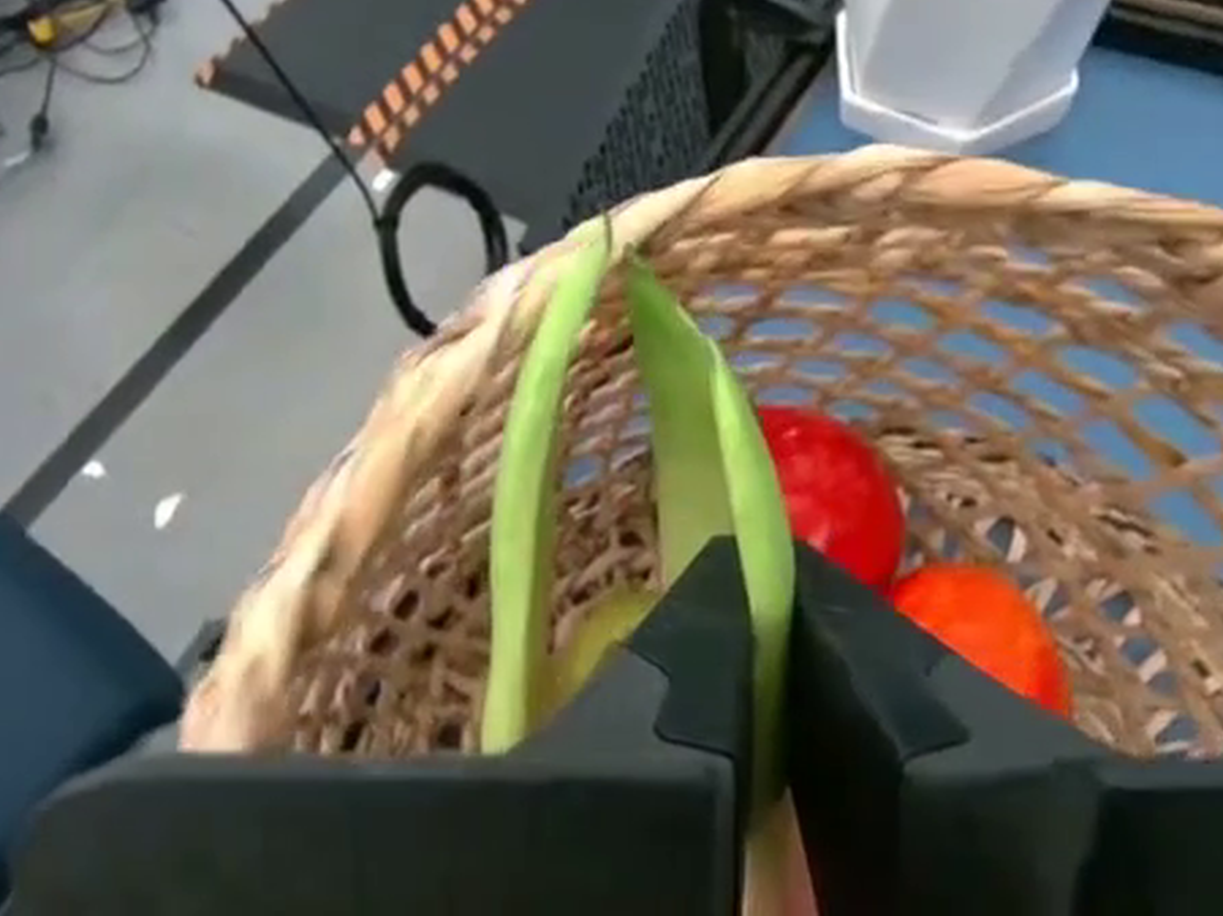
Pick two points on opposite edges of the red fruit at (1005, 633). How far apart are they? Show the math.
Actual span: about 5.3 cm
Edge pixels: (922, 570), (1067, 679)
Span in pixels = sqrt((1067 - 922)^2 + (679 - 570)^2) = 181 px
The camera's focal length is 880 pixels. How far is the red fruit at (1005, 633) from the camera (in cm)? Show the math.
Depth = focal length * actual span / span in pixels = 880 * 5.3 / 181 = 25.8 cm
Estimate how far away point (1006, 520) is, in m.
0.335
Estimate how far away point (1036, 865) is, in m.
0.043
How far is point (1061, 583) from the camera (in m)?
0.319
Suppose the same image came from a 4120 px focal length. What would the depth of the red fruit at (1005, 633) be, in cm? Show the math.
Depth = focal length * actual span / span in pixels = 4120 * 5.3 / 181 = 120.6 cm
